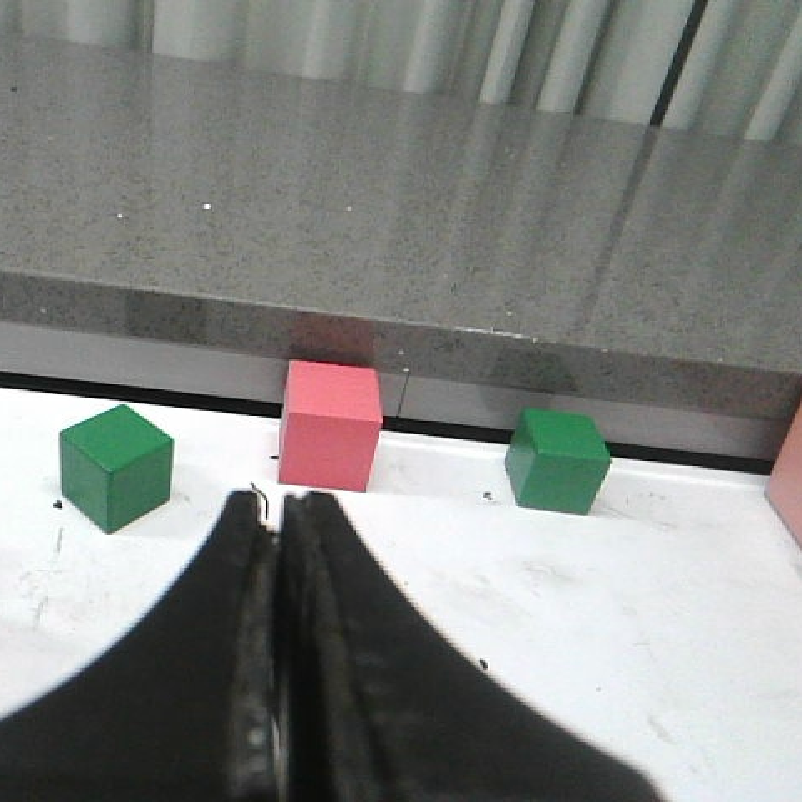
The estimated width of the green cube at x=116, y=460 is seven centimetres.
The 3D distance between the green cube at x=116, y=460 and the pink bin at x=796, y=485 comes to forty-five centimetres.
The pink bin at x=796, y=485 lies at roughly fifty-six centimetres from the camera.
